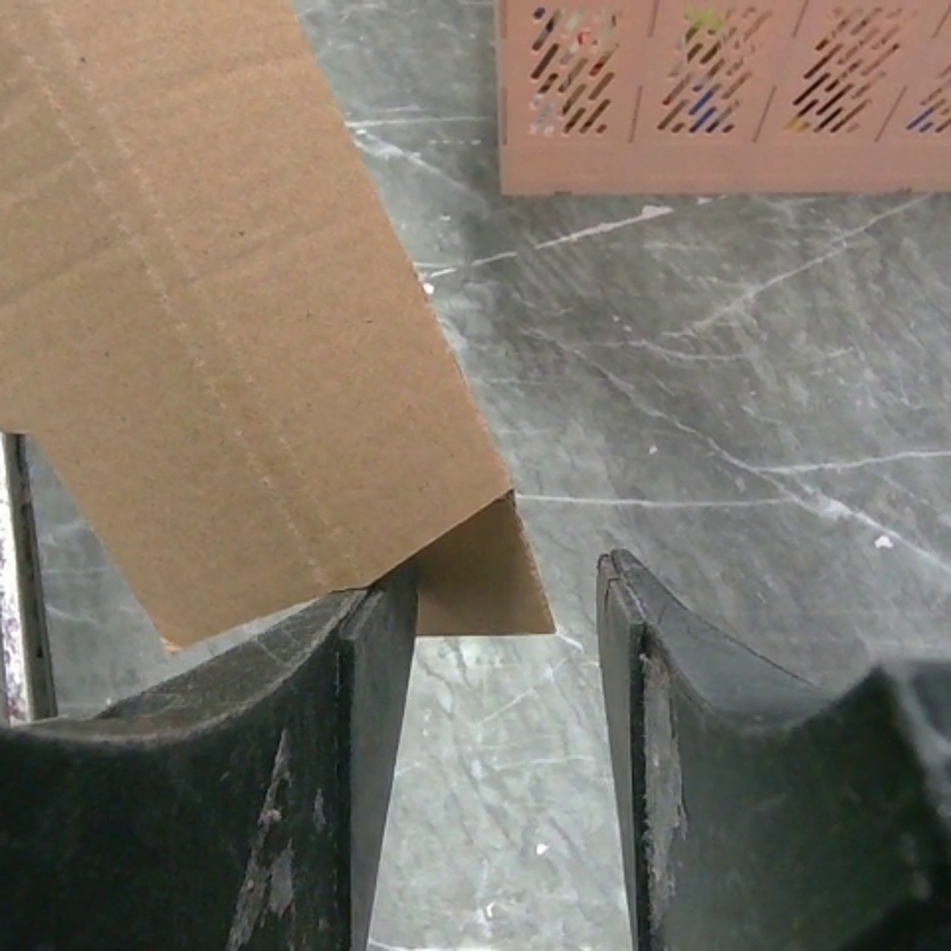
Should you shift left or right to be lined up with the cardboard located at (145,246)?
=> left
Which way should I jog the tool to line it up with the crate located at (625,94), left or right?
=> right
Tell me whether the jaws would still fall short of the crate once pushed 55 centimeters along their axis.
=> no
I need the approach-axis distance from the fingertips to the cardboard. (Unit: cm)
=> 0.8
